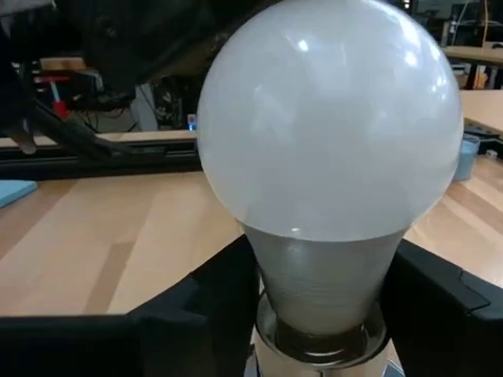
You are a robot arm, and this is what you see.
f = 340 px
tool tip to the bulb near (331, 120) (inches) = 2.5
